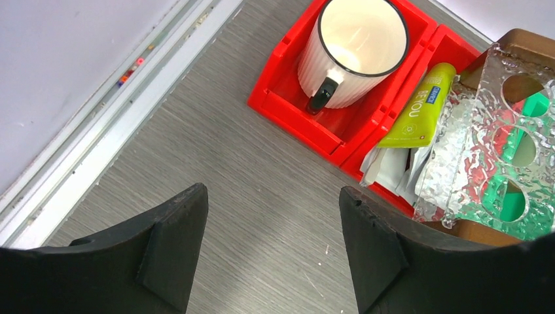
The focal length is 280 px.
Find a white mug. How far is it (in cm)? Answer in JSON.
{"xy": [357, 46], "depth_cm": 29.9}
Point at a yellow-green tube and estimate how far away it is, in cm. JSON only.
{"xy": [411, 133], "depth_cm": 25.3}
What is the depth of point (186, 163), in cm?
30.7
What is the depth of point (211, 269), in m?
0.293
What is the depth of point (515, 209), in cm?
20.8
